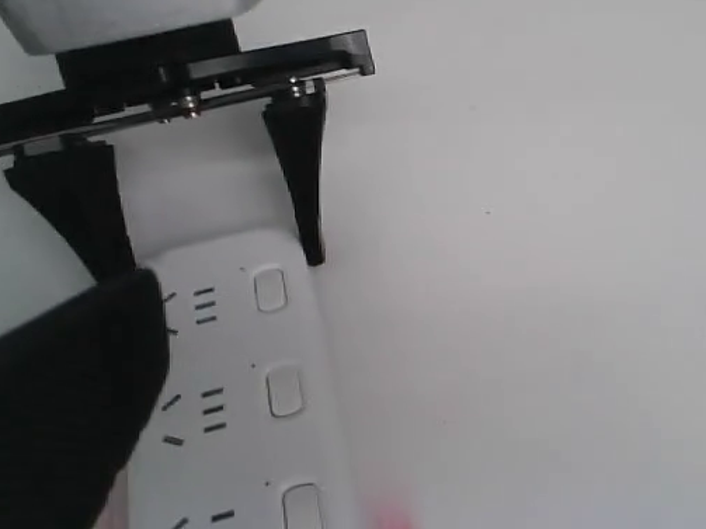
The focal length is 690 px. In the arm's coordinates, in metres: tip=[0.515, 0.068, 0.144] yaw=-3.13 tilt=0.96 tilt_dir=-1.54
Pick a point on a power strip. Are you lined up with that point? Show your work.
Power strip: at (242, 448)
Where the gripper would land, going straight down: (441, 515)
Offset right in the image: about -0.070 m
Offset up in the image: about 0.018 m
Image right, in the arm's axes = (cos(yaw), sin(yaw)) = (cos(-3.13), sin(-3.13)) = (-1.000, -0.012)
Image up, in the arm's axes = (-sin(yaw), cos(yaw)) = (0.012, -1.000)
Move = offset right * image right + offset up * image up = -0.070 * (-1.000, -0.012) + 0.018 * (0.012, -1.000) = (0.070, -0.017) m
Goal = tip + move = (0.515, 0.068) + (0.070, -0.017) = (0.585, 0.051) m
Distance to move = sqrt(0.070^2 + (-0.017)^2) = 0.072 m
Lined up (within 0.02 m)? 0.072 >= 0.02, so no
